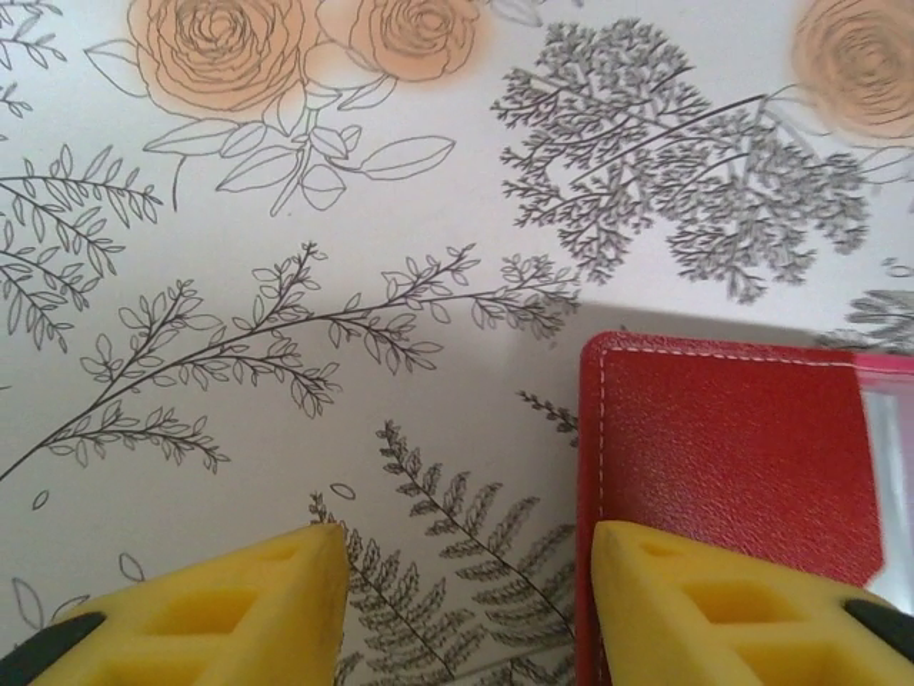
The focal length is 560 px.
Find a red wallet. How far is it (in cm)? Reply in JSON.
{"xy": [731, 446], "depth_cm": 10.8}
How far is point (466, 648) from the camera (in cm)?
10.9
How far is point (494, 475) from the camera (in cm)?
11.3
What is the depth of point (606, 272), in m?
0.119
